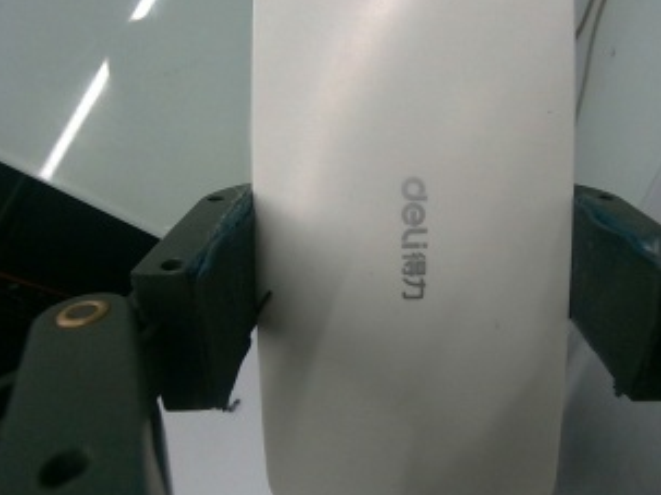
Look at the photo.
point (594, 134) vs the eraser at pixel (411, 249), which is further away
The more distant is point (594, 134).

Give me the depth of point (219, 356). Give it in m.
Estimated at 0.082 m.

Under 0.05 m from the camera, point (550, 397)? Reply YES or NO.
NO.

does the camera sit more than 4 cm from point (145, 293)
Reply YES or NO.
YES.

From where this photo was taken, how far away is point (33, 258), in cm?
160.9 cm or so.

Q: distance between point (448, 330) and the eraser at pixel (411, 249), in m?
0.018 m or so.

